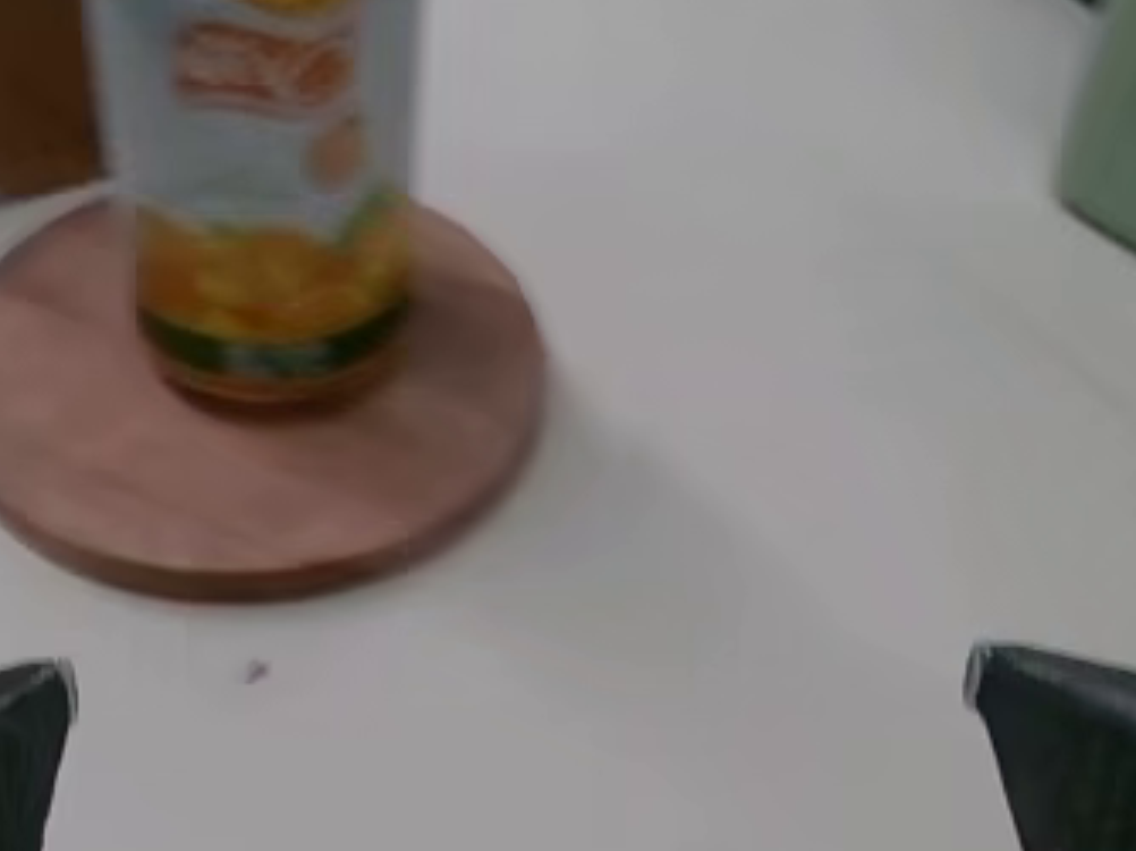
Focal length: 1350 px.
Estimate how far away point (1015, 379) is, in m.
0.351
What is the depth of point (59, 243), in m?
0.344
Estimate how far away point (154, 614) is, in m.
0.289
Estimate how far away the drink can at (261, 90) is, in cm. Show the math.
Physical size: about 6.2 cm
Endpoints: (96, 90), (416, 90)
Apparent size = 416 - 96 = 320 px
Depth = focal length * physical size / apparent size = 1350 * 6.2 / 320 = 26.2 cm
